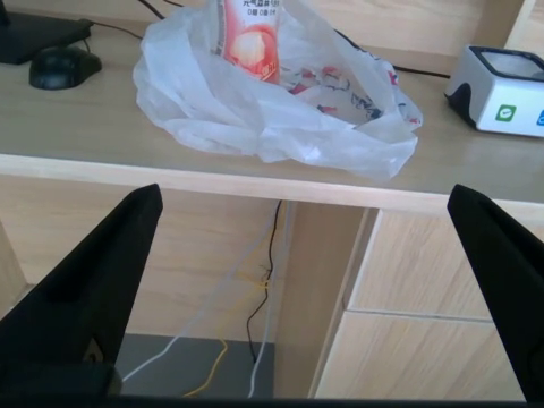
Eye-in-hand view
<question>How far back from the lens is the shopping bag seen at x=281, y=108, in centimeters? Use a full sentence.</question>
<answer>The shopping bag seen at x=281, y=108 is at a depth of 24.0 cm.</answer>
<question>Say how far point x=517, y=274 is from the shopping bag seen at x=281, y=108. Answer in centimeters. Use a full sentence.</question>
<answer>The straight-line distance between point x=517, y=274 and the shopping bag seen at x=281, y=108 is 17.7 cm.</answer>
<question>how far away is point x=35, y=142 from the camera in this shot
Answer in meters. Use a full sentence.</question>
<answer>From the lens, point x=35, y=142 is about 0.324 m away.</answer>
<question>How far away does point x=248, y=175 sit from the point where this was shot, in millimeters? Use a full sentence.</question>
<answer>The distance between the lens and point x=248, y=175 is 307 mm.</answer>
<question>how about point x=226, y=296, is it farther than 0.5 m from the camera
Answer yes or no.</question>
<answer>Yes</answer>
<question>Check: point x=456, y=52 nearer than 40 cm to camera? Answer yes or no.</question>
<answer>No</answer>
